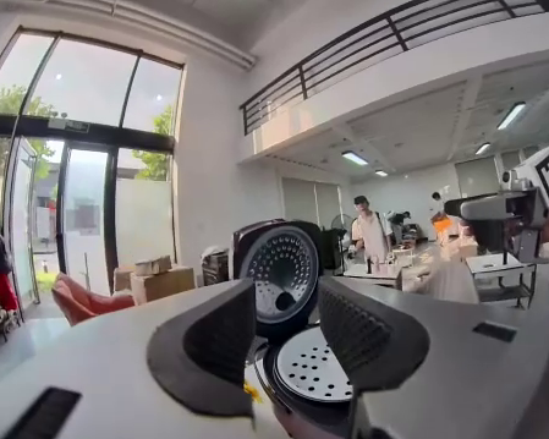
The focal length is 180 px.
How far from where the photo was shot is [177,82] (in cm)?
283.9

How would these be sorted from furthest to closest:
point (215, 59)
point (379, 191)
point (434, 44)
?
1. point (379, 191)
2. point (215, 59)
3. point (434, 44)

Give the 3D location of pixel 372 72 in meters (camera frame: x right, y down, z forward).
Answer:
(1.114, -1.640, 1.527)

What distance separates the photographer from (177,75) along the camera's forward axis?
9.266 feet

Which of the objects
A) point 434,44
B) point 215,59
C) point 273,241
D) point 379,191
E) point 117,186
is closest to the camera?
point 273,241

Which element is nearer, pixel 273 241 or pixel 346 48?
pixel 273 241

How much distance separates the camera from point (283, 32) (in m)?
2.56

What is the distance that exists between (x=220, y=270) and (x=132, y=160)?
2.19 m

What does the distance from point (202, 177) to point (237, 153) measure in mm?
910

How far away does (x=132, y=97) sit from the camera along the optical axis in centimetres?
229.6

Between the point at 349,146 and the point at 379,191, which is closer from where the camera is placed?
the point at 349,146

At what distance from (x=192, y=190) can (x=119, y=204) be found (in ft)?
3.78

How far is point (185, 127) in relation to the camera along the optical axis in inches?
108.72

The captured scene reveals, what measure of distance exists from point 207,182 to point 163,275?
1873 millimetres

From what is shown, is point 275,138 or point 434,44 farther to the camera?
point 275,138

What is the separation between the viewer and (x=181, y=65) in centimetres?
280.9

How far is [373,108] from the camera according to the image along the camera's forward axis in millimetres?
1768

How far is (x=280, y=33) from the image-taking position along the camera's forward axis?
8.506 feet

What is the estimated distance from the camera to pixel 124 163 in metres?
2.34

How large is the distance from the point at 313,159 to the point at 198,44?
377.4 centimetres

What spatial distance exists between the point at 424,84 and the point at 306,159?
3381 millimetres

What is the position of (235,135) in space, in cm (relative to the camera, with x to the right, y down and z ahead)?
(-81.6, -169.1, 346.1)

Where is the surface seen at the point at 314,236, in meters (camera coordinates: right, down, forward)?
(0.105, 0.047, 0.483)
